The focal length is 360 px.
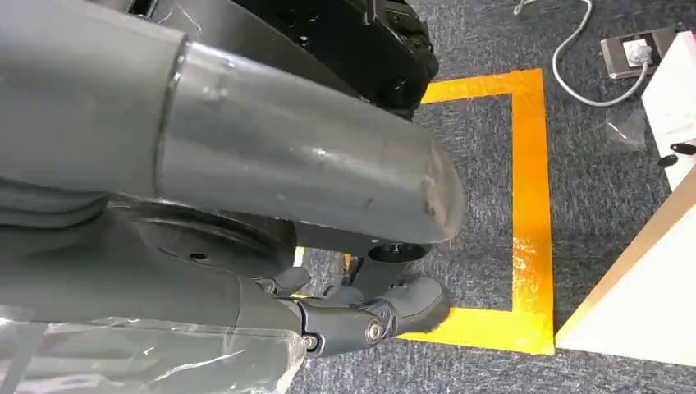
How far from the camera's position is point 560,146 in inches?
30.38

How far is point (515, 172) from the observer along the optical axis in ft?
2.558

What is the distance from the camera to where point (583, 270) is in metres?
0.641

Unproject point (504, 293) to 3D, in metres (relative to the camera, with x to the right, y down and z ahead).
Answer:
(0.298, 0.179, 0.675)

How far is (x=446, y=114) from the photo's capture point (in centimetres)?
93.3

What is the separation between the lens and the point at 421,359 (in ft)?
2.227

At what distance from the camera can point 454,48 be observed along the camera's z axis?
1.043 metres

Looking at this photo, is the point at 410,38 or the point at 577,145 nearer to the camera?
the point at 410,38

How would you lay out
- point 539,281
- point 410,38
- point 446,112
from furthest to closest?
point 446,112
point 539,281
point 410,38

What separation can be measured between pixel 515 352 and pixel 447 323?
12.6 centimetres

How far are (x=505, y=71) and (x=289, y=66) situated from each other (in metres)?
0.884

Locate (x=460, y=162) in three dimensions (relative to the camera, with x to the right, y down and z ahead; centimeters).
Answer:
(26.5, -8.7, 84.2)

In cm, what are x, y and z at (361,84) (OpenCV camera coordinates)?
(1.4, -12.5, 38.8)

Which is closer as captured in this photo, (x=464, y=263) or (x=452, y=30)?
(x=464, y=263)

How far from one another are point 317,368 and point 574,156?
0.705 meters

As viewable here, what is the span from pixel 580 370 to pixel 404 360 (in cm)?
29.7

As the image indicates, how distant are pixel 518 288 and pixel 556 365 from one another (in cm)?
13.8

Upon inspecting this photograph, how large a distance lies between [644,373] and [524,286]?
20.6 centimetres

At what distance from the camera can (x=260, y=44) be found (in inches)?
8.17

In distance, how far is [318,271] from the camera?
0.839 metres

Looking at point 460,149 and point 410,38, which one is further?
point 460,149

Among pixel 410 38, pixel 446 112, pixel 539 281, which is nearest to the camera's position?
pixel 410 38

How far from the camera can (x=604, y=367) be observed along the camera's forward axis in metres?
0.569
